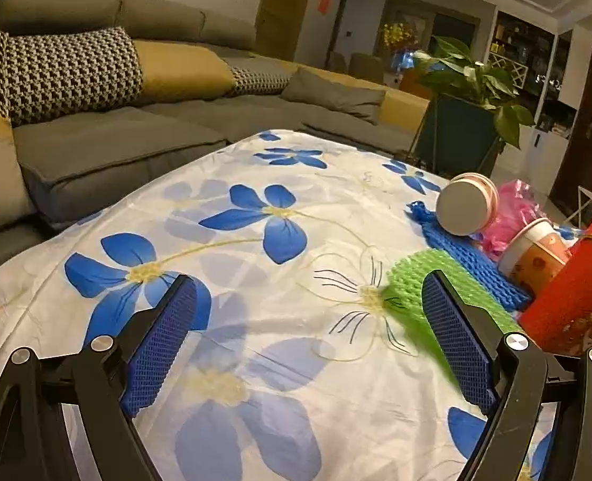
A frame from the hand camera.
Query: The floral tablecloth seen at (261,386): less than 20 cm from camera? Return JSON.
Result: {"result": true}
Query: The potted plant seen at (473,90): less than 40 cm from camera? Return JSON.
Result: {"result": false}
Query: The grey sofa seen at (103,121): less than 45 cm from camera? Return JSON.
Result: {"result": false}
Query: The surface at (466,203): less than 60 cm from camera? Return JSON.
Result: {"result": true}
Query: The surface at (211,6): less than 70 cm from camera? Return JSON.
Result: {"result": false}
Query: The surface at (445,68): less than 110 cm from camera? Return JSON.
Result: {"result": true}
